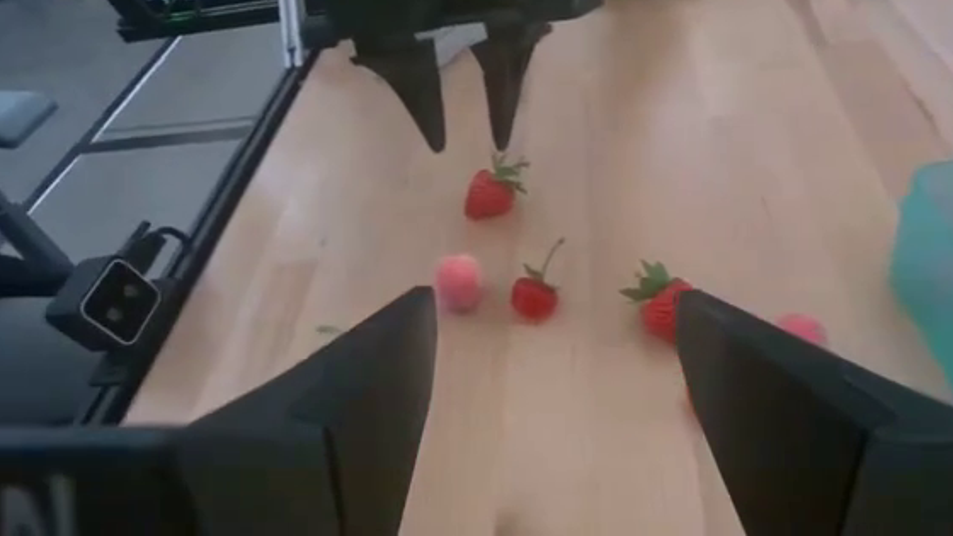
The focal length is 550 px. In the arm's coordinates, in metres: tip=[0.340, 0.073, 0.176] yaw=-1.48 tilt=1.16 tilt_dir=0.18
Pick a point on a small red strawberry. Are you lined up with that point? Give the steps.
Small red strawberry: pixel (496, 184)
Going straight down, the gripper lands: below the picture
Error right in the picture ~ -0.051 m
Error up in the picture ~ 0.227 m
Picture right, in the arm's axes = (cos(yaw), sin(yaw)) = (cos(-1.48), sin(-1.48)) = (0.091, -0.996)
Picture up, in the arm's axes = (-sin(yaw), cos(yaw)) = (0.996, 0.091)
Move = error right * picture right + error up * picture up = -0.051 * (0.091, -0.996) + 0.227 * (0.996, 0.091) = (0.221, 0.071) m
Target = tip + move = (0.340, 0.073) + (0.221, 0.071) = (0.561, 0.144) m
Distance to move = sqrt(0.221**2 + 0.071**2) = 0.232 m
Lined up (within 0.02 m)? 0.232 >= 0.02, so no
